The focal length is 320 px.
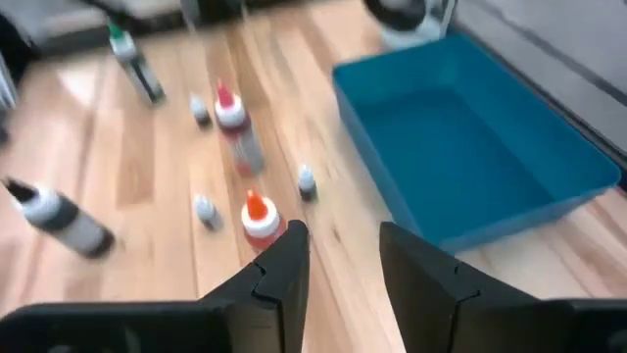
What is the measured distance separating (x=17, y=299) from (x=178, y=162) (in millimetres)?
209

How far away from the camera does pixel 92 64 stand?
0.575 meters

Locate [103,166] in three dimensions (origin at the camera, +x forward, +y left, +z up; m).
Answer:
(0.416, 0.277, 0.016)

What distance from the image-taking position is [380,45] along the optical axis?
53.5cm

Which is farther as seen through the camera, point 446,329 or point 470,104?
point 470,104

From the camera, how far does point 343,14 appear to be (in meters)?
0.608

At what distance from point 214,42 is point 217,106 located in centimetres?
32.5

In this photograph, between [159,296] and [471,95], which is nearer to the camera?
[159,296]

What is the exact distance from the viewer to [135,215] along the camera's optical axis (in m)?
0.365

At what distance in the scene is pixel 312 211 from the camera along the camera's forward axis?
0.352 m

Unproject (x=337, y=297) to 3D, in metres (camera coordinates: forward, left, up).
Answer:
(0.295, -0.021, -0.110)

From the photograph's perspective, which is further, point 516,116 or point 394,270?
point 516,116

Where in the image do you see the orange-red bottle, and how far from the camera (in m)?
(260, 218), 0.238 m

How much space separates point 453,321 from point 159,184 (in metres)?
0.395

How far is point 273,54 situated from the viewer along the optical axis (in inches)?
21.47

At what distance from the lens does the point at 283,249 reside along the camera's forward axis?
0.083 m

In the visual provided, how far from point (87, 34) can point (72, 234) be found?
494mm

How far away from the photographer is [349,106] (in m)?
0.361
